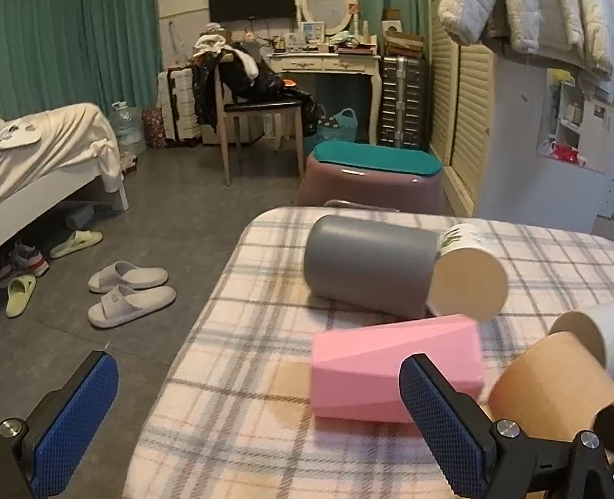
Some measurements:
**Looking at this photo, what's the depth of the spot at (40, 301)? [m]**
Somewhere near 0.982 meters.

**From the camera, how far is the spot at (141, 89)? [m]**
2.759 meters from the camera.

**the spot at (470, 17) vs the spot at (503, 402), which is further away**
I'd go with the spot at (470, 17).

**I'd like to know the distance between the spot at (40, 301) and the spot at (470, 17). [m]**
About 1.667 meters apart.

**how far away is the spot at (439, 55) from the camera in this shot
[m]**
Roughly 1.901 meters from the viewpoint.

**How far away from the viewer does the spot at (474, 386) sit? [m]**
0.157 meters from the camera.

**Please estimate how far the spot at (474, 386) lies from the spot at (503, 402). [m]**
They're about 0.032 meters apart.

